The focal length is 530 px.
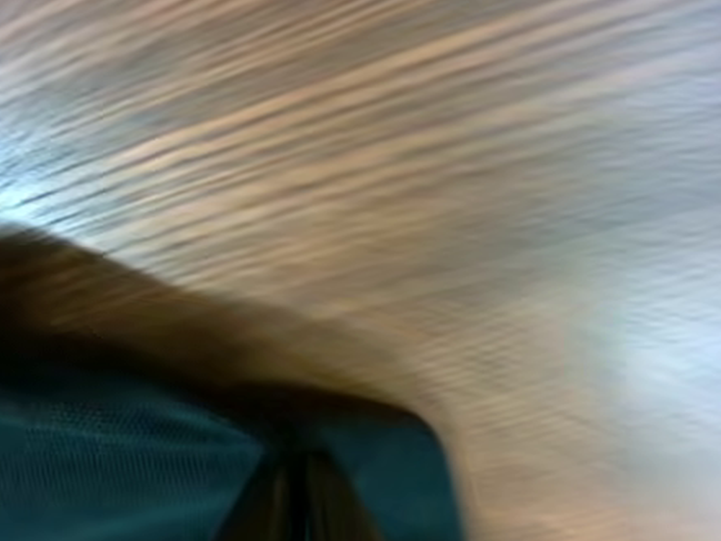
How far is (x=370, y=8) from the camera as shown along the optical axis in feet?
0.283

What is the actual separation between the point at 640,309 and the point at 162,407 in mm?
96

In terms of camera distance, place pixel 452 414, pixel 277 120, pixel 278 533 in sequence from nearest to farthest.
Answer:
1. pixel 278 533
2. pixel 277 120
3. pixel 452 414

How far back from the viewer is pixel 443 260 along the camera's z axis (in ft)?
0.334

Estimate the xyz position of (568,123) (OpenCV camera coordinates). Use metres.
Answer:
(0.035, -0.025, 0.094)

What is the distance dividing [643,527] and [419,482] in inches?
2.11

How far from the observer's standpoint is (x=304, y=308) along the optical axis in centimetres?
10.4

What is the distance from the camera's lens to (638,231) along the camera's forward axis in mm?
101

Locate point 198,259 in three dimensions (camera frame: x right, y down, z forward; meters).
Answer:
(-0.031, -0.002, 0.100)

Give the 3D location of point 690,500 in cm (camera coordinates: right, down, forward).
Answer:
(7.3, 5.1, 12.4)

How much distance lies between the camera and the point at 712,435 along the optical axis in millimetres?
118

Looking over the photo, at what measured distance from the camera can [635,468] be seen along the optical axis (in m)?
0.121

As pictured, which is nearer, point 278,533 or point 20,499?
point 278,533

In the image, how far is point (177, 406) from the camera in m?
0.107

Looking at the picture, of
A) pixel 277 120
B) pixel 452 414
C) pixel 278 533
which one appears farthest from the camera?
pixel 452 414

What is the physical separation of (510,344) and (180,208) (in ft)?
0.228

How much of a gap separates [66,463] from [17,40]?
8.7 centimetres

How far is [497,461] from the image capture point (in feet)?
0.392

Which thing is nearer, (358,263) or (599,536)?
(358,263)

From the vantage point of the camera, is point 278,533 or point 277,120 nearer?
point 278,533

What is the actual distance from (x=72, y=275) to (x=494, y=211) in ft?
0.267

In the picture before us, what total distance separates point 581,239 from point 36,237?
4.03 inches

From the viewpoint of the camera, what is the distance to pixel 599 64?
9.1 centimetres
